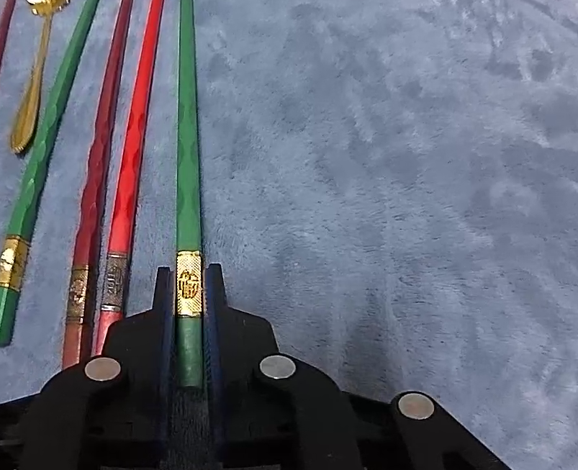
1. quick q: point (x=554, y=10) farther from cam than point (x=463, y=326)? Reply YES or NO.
YES
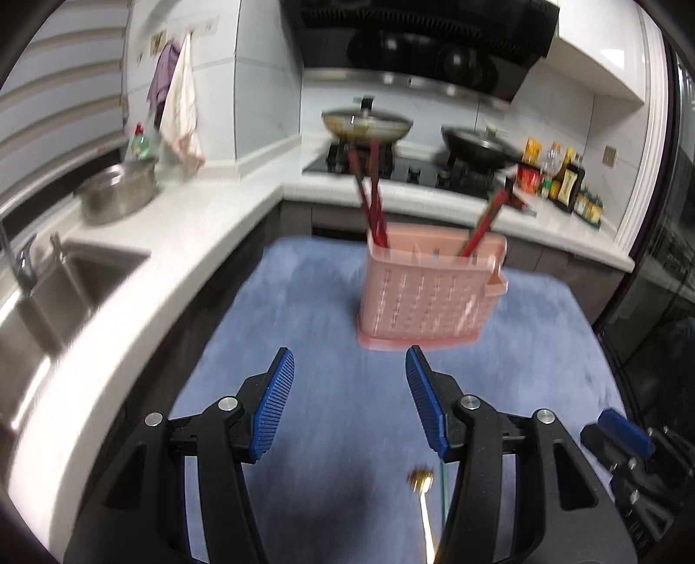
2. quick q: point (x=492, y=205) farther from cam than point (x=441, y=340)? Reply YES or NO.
NO
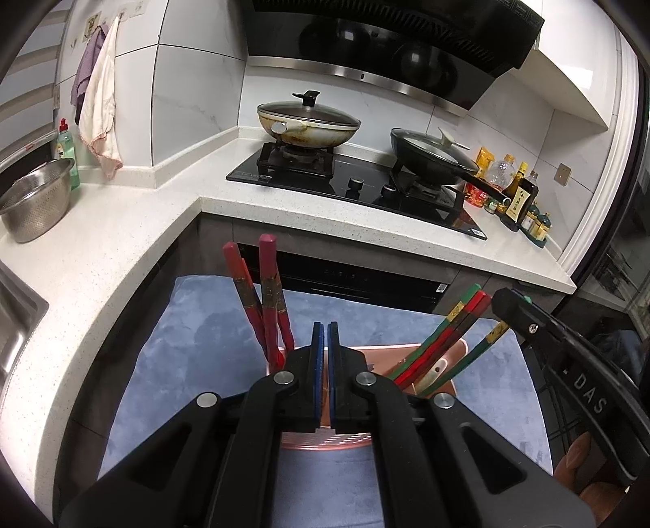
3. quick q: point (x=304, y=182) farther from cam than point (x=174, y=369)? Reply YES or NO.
YES
